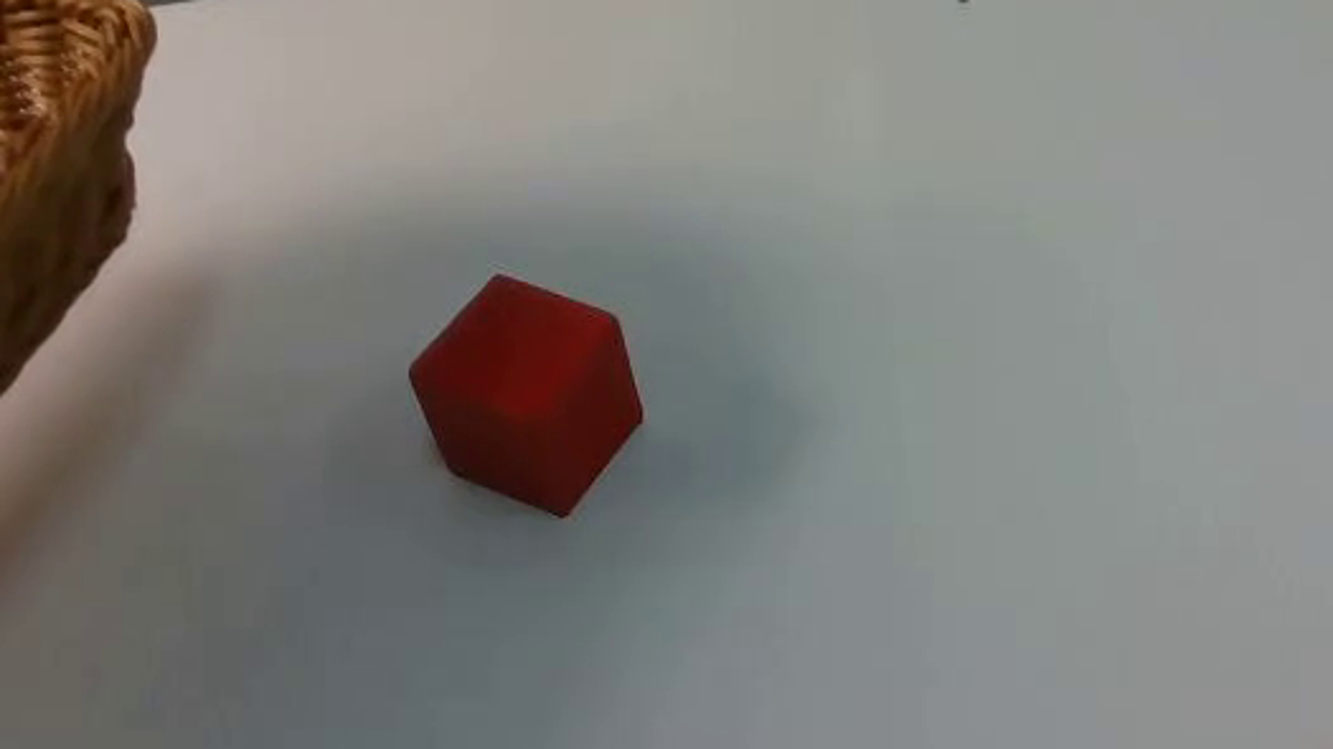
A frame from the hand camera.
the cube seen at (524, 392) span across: 6.8 cm
